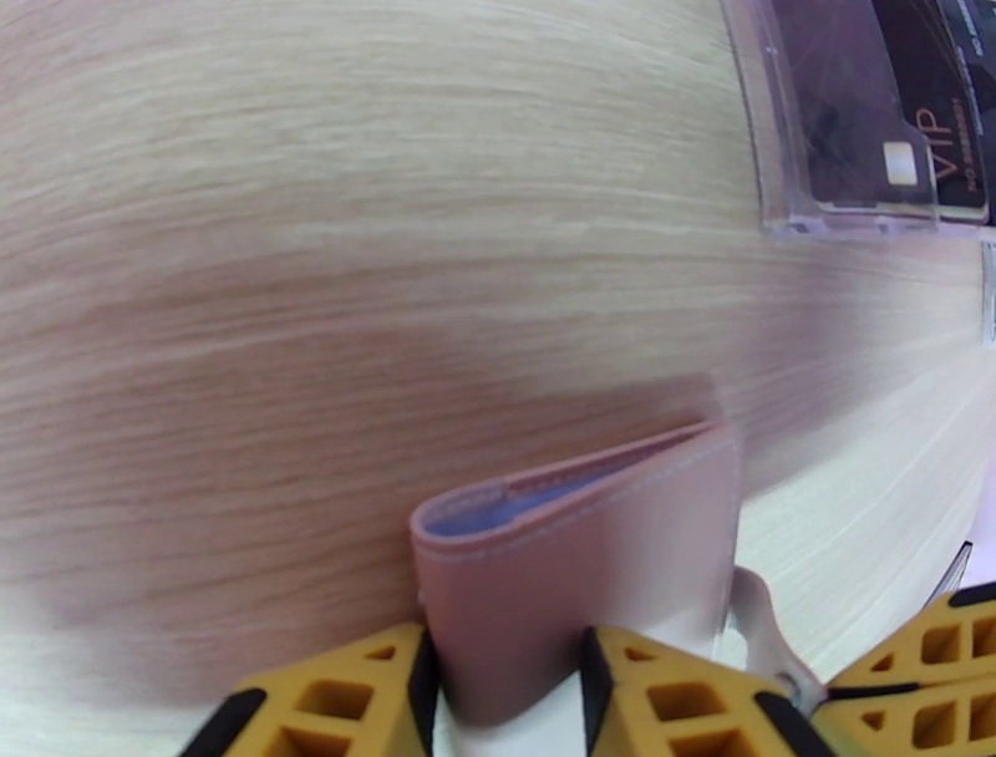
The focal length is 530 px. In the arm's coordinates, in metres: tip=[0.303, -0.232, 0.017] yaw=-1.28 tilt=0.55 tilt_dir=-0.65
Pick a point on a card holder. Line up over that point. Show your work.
Card holder: at (620, 534)
Spot straight below the gripper: (513, 645)
Error right in the image ≈ 0.018 m
Error up in the image ≈ 0.023 m
Image right, in the arm's axes = (cos(yaw), sin(yaw)) = (cos(-1.28), sin(-1.28)) = (0.287, -0.958)
Image up, in the arm's axes = (-sin(yaw), cos(yaw)) = (0.958, 0.287)
Move = error right × image right + error up × image up = 0.018 × (0.287, -0.958) + 0.023 × (0.958, 0.287) = (0.027, -0.011) m
New position = tip + move = (0.303, -0.232) + (0.027, -0.011) = (0.330, -0.243) m
Length of the move = √(0.027² + (-0.011)²) = 0.029 m
Lined up before moving (within 0.02 m)? 0.029 ≥ 0.02, so no
